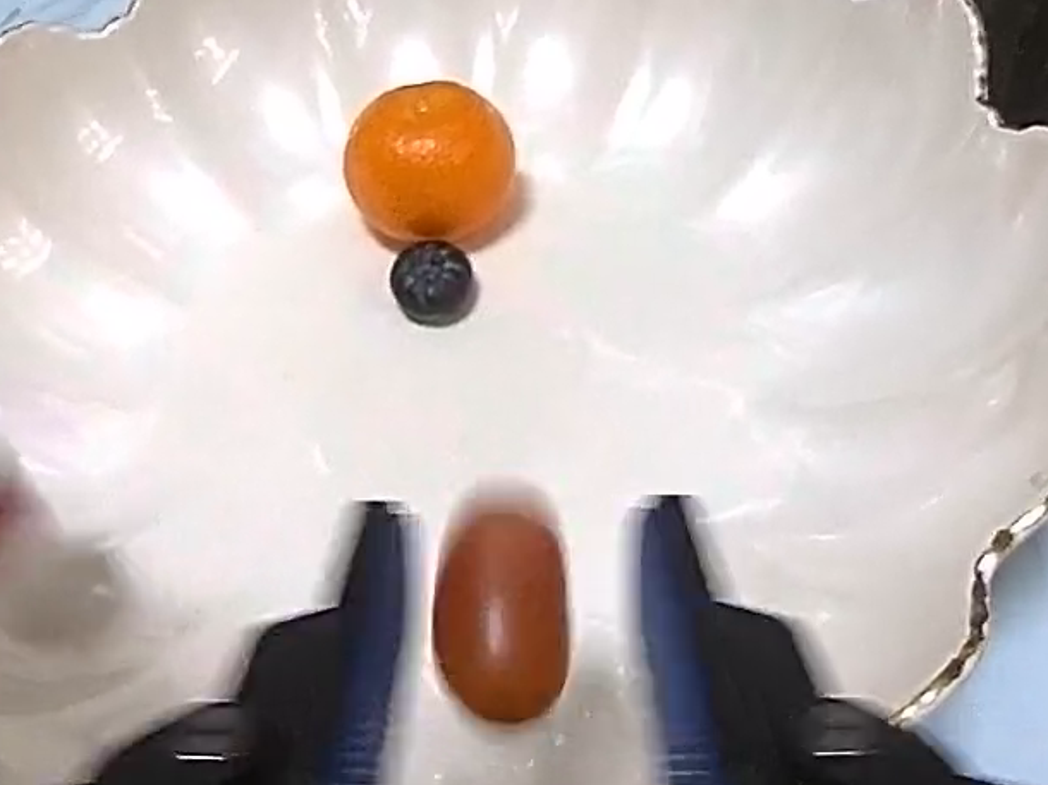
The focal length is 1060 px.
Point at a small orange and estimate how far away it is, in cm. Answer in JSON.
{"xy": [432, 150], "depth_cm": 26.7}
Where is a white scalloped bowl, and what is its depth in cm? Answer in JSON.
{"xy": [775, 282], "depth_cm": 25.9}
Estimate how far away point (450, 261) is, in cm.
26.4
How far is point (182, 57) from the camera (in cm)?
30.1
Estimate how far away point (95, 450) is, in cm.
24.2
